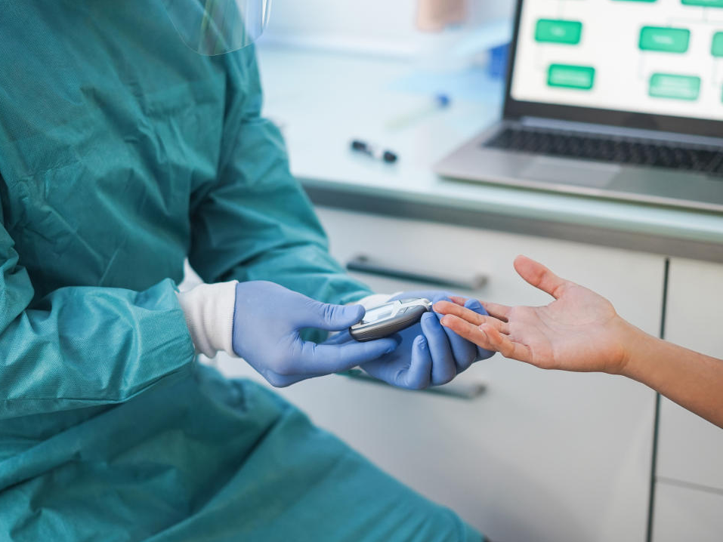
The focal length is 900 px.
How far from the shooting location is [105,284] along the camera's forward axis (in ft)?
3.36

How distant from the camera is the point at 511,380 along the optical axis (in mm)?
1320

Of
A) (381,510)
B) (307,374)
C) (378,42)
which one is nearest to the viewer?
(307,374)

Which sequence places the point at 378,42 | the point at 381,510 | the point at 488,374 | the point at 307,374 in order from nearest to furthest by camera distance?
the point at 307,374 < the point at 381,510 < the point at 488,374 < the point at 378,42

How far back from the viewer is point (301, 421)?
1228 millimetres

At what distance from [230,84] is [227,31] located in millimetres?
161

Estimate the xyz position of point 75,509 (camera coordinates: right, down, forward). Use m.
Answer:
(-0.31, 0.26, 0.99)

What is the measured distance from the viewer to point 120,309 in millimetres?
909

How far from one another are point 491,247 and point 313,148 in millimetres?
355

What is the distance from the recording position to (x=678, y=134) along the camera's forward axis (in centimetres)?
137

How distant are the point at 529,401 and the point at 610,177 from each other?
0.35m

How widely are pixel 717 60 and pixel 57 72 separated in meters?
0.93

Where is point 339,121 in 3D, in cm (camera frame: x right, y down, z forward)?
(-4, -26, 155)

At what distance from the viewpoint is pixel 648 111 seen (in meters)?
1.38

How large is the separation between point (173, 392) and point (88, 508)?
18 centimetres

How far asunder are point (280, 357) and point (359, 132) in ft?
2.20

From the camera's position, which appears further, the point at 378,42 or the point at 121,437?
the point at 378,42

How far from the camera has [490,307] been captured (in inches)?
37.6

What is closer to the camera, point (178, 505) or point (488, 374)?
point (178, 505)

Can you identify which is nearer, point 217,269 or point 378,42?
point 217,269

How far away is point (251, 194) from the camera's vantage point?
3.92 feet

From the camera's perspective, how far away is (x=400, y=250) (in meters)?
1.33

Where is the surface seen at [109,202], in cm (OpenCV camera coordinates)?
(-28, -7, 100)
